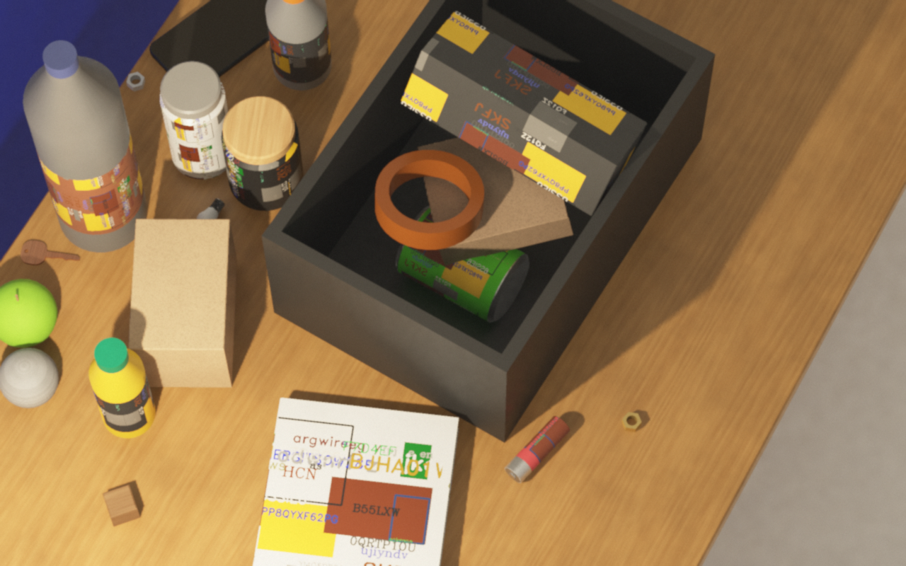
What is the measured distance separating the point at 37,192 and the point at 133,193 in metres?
0.68

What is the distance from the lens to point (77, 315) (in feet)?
8.66

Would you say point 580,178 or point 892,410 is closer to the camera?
point 580,178

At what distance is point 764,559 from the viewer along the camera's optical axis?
3.19 meters

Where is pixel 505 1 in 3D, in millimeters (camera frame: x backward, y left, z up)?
(-2678, -51, 276)

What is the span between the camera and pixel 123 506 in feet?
8.30

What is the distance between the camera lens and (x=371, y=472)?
254.1cm

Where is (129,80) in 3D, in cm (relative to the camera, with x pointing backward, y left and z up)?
(-273.9, 32.4, 20.3)

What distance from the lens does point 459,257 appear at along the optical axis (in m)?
2.57

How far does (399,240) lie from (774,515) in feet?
2.87

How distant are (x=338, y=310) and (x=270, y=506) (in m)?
0.19

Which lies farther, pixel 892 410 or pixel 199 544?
pixel 892 410

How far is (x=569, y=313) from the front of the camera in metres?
2.55

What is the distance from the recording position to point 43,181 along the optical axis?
3262 mm

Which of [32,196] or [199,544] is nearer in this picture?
[199,544]

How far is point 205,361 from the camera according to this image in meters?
2.55

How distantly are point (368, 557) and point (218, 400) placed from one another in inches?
8.77
